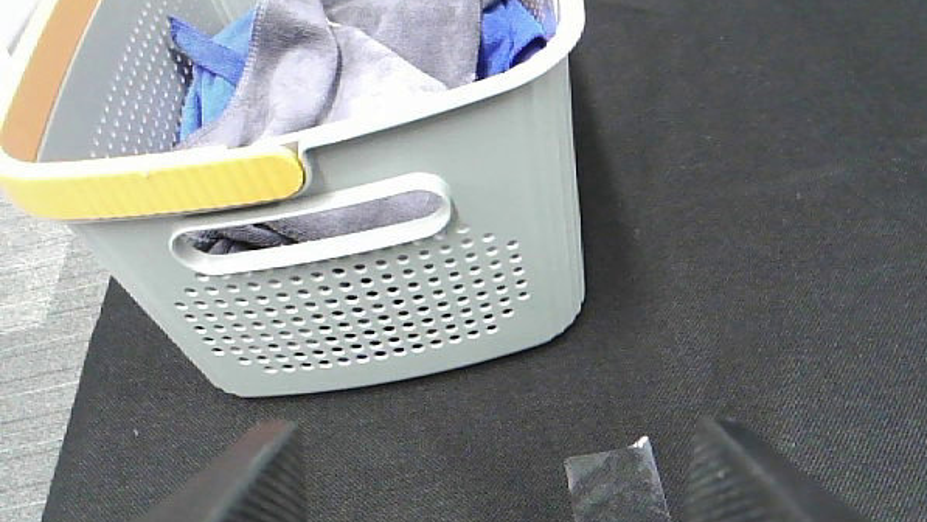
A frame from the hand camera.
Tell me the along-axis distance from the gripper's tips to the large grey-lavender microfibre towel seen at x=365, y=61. Roughly 16.0 in
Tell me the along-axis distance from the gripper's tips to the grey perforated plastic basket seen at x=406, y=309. Roughly 10.1 in
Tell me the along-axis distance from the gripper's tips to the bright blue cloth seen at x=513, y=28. Roughly 17.3 in
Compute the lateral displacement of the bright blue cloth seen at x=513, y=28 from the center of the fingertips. Right: 0.8 in
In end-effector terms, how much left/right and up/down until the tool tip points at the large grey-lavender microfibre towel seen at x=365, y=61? Left: 3.0 in and up: 1.0 in
